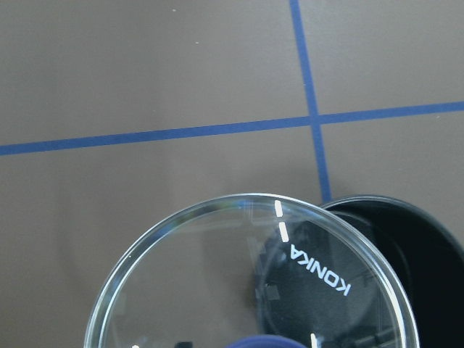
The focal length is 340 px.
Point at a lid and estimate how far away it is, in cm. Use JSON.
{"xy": [292, 293], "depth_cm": 22.7}
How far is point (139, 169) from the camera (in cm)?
34.1
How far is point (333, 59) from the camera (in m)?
0.361
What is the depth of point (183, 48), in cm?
35.6
